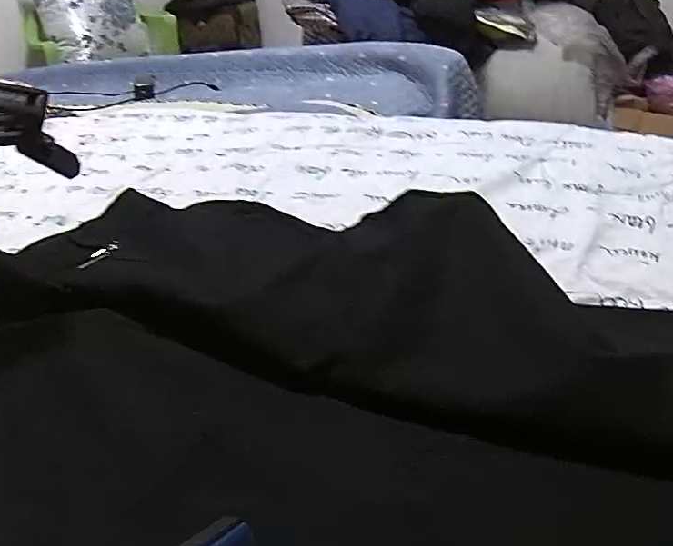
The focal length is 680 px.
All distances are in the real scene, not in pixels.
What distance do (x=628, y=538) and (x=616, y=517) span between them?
0.036 ft

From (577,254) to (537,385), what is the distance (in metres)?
0.176

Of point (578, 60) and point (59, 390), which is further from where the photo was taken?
point (578, 60)

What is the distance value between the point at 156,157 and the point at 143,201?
0.609ft

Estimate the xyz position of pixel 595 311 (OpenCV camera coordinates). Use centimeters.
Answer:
(13.9, 1.9, 35.1)

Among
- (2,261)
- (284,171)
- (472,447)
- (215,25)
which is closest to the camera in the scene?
(472,447)

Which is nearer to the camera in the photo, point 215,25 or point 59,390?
point 59,390

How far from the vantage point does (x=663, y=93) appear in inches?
81.32

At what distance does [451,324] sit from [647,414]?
0.342ft

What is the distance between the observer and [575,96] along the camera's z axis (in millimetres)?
2008

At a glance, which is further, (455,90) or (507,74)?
(507,74)

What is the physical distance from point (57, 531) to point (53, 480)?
0.107ft

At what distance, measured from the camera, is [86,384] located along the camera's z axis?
339mm

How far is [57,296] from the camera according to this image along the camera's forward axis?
41.7cm

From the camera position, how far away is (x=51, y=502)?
26.3cm

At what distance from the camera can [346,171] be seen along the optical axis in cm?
60.9

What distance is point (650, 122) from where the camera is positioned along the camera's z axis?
207.5 cm

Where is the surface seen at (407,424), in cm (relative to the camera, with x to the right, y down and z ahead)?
(3.0, 6.5, 28.6)

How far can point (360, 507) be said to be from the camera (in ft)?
0.794

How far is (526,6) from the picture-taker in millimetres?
2120

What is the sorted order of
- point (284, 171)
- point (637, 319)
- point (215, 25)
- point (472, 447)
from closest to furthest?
point (472, 447) → point (637, 319) → point (284, 171) → point (215, 25)

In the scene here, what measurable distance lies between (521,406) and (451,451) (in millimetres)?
35

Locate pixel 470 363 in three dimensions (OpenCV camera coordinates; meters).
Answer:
(0.060, 0.041, 0.299)
